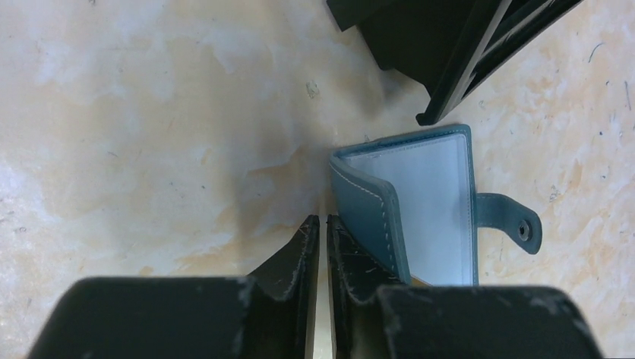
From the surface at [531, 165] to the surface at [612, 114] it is 9.1 cm.
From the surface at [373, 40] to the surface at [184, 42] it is 7.8 cm.
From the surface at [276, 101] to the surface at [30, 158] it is 8.8 cm.
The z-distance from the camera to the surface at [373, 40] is 14.3 cm.
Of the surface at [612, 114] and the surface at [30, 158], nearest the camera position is the surface at [30, 158].
